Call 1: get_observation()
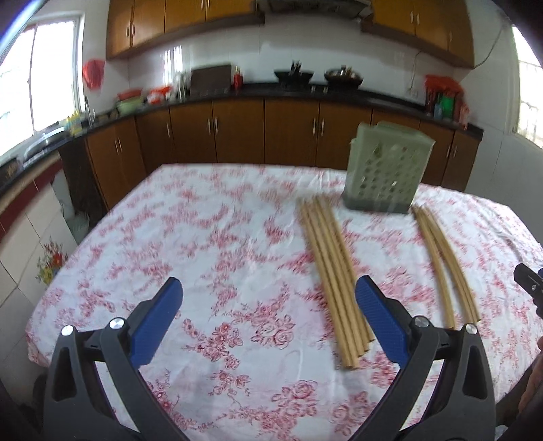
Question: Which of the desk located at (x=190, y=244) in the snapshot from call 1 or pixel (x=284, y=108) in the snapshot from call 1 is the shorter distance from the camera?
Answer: The desk located at (x=190, y=244) in the snapshot from call 1.

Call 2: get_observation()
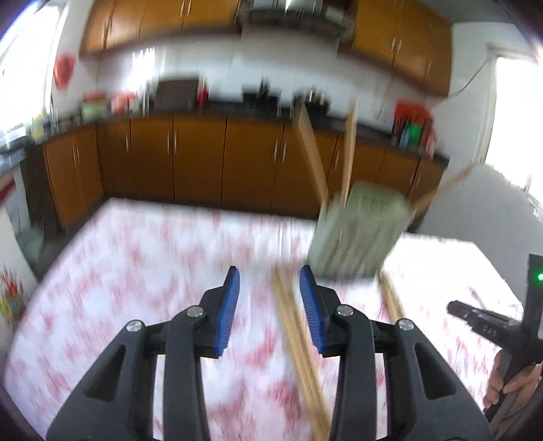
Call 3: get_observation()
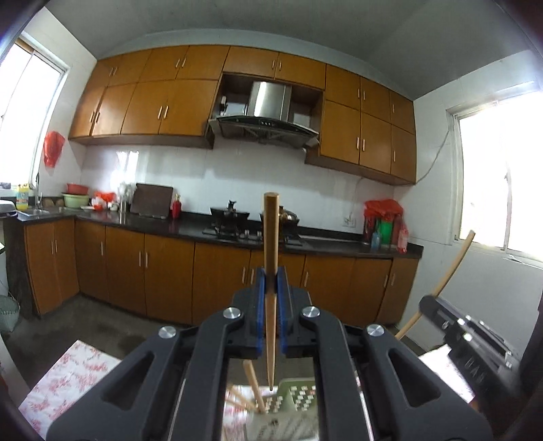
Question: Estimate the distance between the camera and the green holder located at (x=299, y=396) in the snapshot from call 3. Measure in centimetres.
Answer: 23.7 centimetres.

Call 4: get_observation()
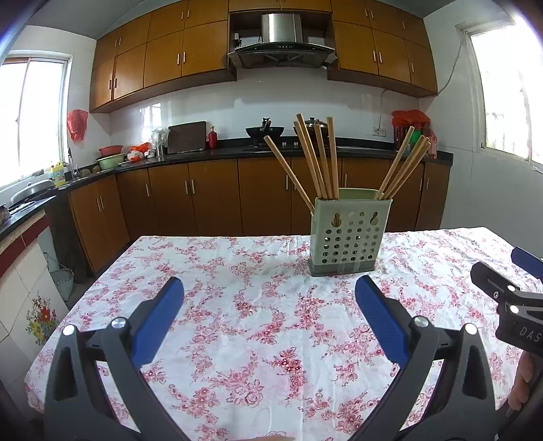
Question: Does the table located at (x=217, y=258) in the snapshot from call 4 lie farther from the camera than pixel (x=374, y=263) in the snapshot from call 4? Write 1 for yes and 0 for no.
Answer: 1

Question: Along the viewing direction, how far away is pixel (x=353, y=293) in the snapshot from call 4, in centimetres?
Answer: 30.0 centimetres.

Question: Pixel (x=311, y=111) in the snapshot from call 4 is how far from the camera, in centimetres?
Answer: 172.7 centimetres.

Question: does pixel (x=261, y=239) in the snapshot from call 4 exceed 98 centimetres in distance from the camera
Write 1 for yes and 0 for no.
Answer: 0

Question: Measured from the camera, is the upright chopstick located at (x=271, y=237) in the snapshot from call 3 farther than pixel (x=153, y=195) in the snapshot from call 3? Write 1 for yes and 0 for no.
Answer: 0

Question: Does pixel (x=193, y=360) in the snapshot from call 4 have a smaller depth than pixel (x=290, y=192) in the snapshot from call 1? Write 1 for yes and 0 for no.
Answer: 1

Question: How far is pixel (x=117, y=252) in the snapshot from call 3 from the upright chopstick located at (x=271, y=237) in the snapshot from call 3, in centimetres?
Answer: 157.3 centimetres.

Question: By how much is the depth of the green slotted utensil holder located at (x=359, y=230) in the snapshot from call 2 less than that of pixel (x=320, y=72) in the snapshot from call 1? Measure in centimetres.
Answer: 120.1 centimetres.

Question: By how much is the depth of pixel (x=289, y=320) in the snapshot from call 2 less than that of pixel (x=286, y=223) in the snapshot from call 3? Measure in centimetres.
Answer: 129.7 centimetres.

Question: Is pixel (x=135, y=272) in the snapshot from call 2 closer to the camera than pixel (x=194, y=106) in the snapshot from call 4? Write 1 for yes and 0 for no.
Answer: 1

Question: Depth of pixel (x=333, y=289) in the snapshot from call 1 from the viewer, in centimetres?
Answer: 20.0 centimetres.

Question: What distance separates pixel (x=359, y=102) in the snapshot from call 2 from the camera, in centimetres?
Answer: 158.4 centimetres.

